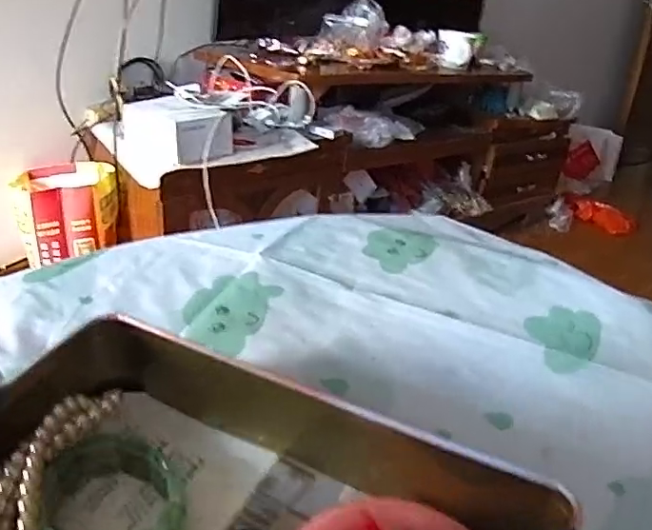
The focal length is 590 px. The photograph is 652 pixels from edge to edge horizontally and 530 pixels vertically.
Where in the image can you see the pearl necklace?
(31, 488)

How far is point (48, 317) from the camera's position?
0.288m

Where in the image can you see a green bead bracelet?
(117, 507)

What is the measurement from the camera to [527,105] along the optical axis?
1696mm

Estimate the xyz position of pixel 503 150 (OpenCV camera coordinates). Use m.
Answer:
(0.516, -0.356, 1.671)

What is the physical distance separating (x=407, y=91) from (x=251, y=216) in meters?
0.661

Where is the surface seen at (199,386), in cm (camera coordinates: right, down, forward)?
(-5.1, 4.6, 22.4)

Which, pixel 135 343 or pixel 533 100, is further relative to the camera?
pixel 533 100

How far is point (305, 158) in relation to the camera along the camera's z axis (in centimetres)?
121.1

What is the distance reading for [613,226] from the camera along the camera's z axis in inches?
80.41

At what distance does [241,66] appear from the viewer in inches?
51.00

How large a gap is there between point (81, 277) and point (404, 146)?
1.188 meters

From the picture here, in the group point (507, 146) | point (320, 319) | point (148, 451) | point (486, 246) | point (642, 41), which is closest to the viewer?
point (148, 451)

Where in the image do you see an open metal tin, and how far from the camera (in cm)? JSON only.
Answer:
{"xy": [326, 412], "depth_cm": 19.5}

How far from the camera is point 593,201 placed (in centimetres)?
212.3

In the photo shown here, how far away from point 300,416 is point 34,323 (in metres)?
0.168

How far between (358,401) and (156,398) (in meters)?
0.091

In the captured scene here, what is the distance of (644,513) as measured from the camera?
0.199 metres

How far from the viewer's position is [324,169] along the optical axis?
4.273 feet

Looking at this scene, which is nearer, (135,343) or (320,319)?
(135,343)
